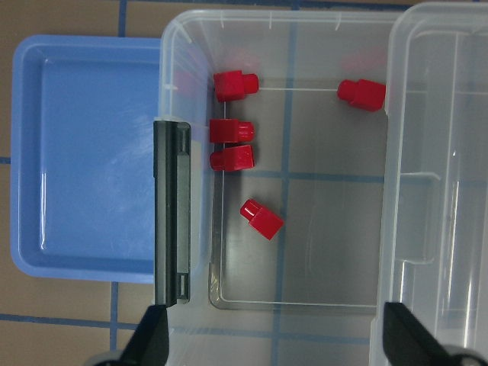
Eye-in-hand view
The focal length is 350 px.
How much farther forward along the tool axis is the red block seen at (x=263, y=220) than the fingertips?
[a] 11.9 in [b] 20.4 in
a
